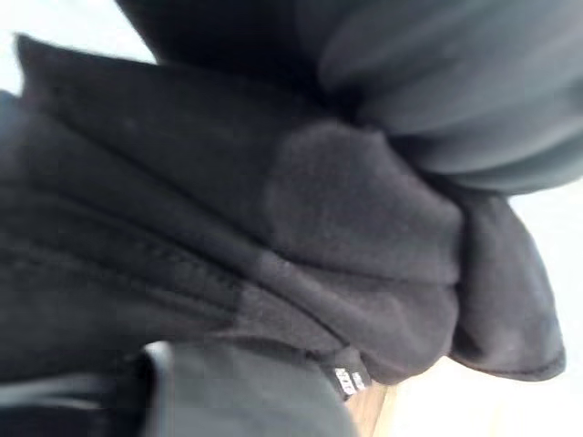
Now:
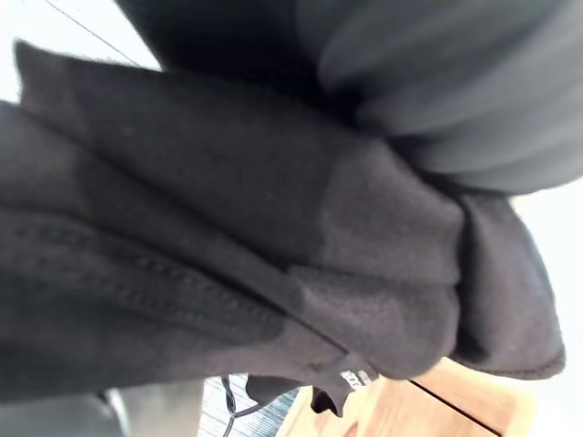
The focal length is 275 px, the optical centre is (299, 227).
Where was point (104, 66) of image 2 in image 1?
on the gripper
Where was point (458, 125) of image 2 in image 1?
on the gripper
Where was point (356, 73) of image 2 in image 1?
on the gripper
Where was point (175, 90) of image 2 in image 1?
on the gripper
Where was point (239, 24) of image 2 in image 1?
on the gripper
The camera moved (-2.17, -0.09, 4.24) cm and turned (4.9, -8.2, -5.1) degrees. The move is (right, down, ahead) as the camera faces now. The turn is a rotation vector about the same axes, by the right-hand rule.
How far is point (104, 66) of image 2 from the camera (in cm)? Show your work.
In image 1: it moves with the camera, so can't triangulate
Depth ≈ 6.0 cm
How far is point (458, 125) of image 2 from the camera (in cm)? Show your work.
In image 1: it moves with the camera, so can't triangulate
Depth ≈ 7.1 cm
